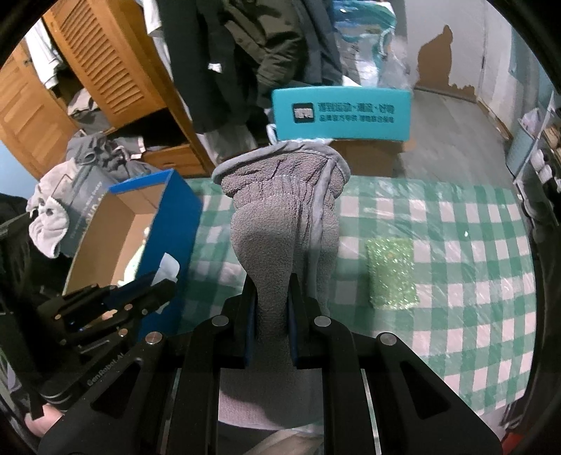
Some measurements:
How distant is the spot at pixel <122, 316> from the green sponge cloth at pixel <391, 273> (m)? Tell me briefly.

Roughly 0.317 metres in a straight line.

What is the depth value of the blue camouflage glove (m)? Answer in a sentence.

I don't see a blue camouflage glove.

